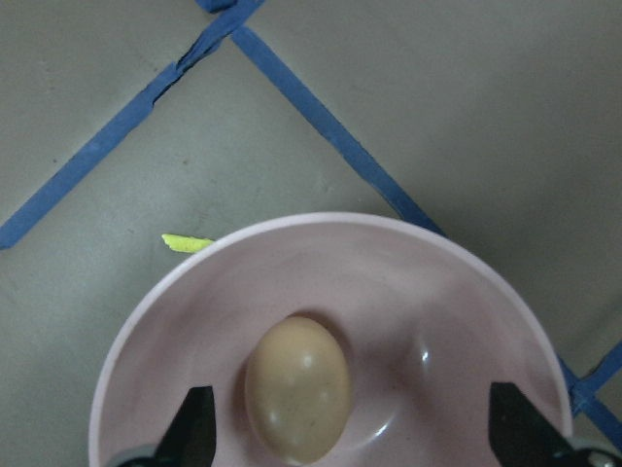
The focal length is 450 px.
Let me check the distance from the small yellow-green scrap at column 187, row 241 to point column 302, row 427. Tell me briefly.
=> The distance is about 9.4cm.
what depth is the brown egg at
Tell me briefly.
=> It's roughly 17.4cm from the lens.
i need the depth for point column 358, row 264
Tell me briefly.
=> Depth: 18.5cm.
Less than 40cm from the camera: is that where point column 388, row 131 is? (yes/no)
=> Yes
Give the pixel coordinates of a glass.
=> I can't tell, because I don't see any glass.
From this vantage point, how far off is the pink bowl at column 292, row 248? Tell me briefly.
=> It's roughly 17.3cm from the lens.
